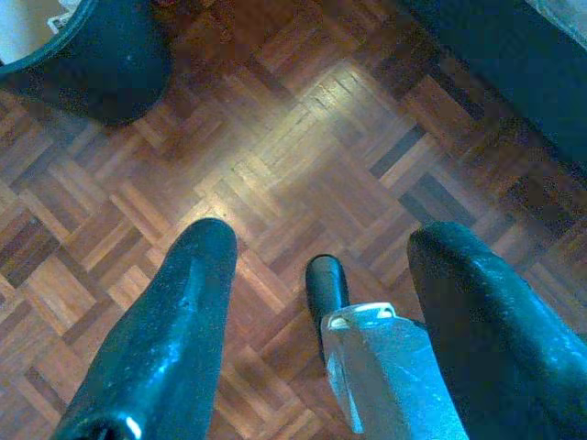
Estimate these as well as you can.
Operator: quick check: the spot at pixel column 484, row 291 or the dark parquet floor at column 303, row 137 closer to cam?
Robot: the spot at pixel column 484, row 291
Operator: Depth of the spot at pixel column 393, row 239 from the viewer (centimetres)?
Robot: approx. 65.6 centimetres
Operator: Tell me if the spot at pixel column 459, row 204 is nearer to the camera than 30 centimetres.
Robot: no
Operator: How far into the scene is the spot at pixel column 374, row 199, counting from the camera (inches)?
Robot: approx. 26.0 inches
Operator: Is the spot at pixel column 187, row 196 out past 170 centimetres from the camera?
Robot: no
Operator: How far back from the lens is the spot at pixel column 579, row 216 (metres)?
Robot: approx. 0.643 metres
